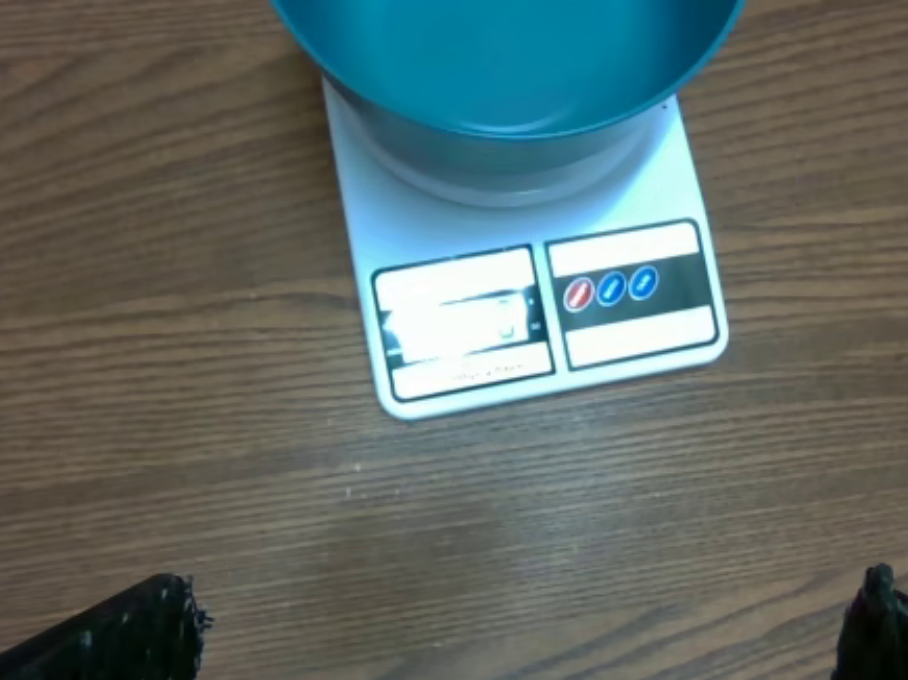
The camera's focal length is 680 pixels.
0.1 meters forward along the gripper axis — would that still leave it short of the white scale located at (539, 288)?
Yep.
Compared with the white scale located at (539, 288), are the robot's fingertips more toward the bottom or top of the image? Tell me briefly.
The robot's fingertips are nearer the bottom of the image than the white scale located at (539, 288).
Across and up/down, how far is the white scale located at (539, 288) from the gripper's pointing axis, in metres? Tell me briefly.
Move 0.004 meters to the right and 0.020 meters down.
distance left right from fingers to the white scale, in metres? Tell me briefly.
Should be 0.004 meters to the right.
